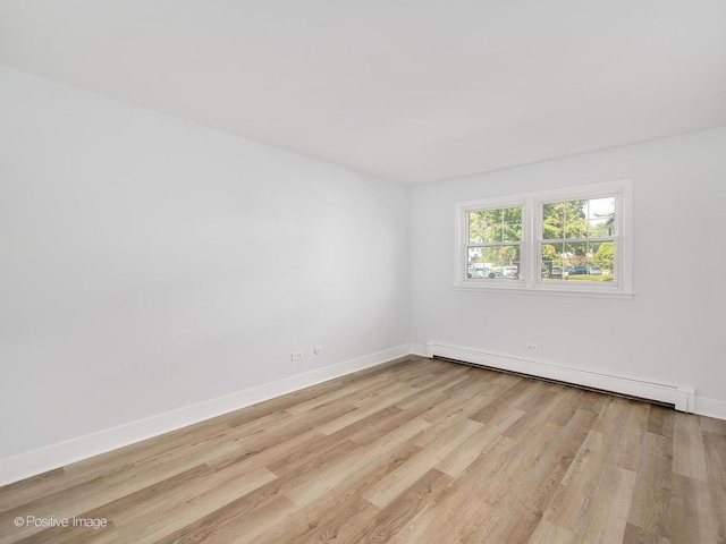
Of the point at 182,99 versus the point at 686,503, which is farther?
the point at 182,99

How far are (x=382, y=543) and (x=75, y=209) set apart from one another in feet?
9.37

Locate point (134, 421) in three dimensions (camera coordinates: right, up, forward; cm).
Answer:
(-177, -116, 259)

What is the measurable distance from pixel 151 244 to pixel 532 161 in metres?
4.08

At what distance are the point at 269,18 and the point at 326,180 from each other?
232 centimetres

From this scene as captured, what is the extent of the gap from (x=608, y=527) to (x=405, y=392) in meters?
2.03

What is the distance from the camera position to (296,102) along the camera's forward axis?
2.56 metres

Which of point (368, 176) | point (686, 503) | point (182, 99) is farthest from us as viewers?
point (368, 176)

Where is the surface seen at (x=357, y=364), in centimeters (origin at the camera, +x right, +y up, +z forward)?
(-7, -122, 439)

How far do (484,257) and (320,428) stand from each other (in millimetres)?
3132

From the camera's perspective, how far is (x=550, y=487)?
2055 mm

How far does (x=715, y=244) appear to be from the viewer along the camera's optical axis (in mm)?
3023

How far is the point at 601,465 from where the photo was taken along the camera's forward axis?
7.47ft

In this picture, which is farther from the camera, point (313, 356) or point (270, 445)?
point (313, 356)

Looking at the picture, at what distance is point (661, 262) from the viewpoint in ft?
10.7

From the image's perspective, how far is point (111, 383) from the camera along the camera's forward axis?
8.20 feet

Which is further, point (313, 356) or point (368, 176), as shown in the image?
point (368, 176)

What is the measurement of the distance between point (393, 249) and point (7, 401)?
161 inches

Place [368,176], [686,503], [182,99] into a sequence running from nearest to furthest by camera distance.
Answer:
[686,503] < [182,99] < [368,176]

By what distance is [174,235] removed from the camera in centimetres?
281

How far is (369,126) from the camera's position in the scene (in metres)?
2.98

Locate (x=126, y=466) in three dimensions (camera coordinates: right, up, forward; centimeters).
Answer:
(-161, -133, 228)

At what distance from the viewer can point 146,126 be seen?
2.66 m
